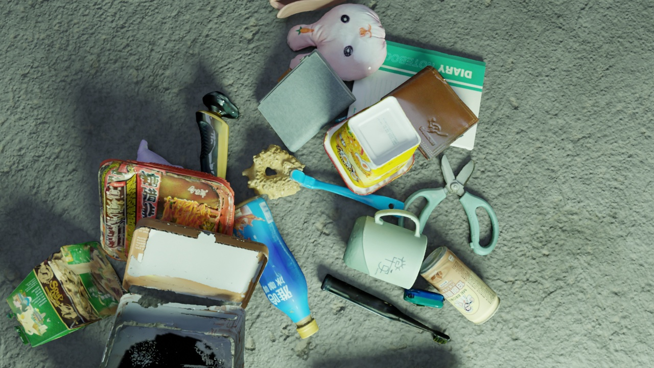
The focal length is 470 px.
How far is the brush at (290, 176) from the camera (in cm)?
72.3
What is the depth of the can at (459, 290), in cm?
70.9
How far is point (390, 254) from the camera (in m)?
0.65
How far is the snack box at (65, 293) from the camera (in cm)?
66.9
